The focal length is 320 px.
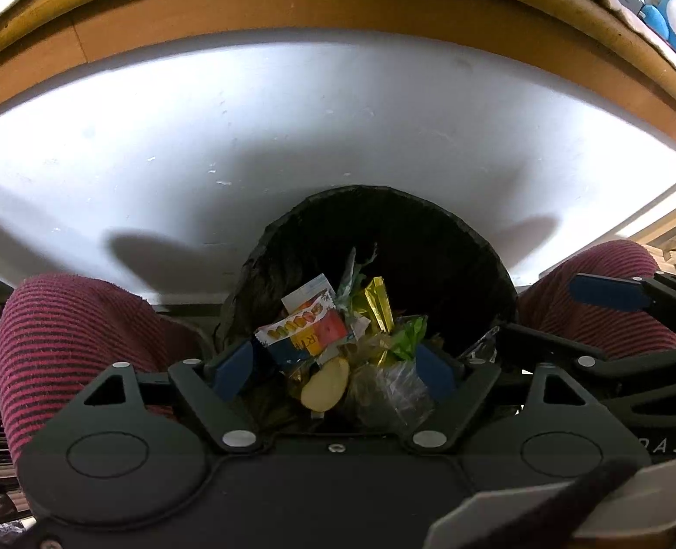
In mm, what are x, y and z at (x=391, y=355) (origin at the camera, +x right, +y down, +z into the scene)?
(59, 90, 349)

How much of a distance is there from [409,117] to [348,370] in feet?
0.85

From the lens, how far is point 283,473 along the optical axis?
50 mm

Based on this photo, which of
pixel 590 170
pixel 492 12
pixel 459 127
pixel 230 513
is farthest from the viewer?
pixel 590 170

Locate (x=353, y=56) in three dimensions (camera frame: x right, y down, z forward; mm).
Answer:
(10, -135, 169)

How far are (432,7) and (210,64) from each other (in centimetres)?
13.4

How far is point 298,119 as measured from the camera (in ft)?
0.71

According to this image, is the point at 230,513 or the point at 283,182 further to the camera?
the point at 283,182

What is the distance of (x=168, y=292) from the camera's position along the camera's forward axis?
0.52 m

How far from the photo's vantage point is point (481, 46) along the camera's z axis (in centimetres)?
13.6

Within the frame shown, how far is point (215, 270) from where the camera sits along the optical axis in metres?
0.45

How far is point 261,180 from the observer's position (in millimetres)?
281

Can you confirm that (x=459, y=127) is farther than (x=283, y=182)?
No

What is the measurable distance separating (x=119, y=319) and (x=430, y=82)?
29.0cm

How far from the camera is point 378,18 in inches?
4.90

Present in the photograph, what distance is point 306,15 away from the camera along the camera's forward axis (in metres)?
0.12

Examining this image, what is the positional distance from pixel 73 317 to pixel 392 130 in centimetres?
27.0

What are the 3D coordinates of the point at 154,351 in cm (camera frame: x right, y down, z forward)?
(-15.8, 6.7, 24.2)

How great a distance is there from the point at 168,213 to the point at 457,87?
0.30m

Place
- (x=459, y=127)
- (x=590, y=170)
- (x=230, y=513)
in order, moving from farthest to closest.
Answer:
(x=590, y=170) → (x=459, y=127) → (x=230, y=513)

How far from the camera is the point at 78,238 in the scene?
1.062ft

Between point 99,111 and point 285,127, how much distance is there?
0.15 meters

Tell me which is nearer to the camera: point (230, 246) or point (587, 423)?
point (587, 423)
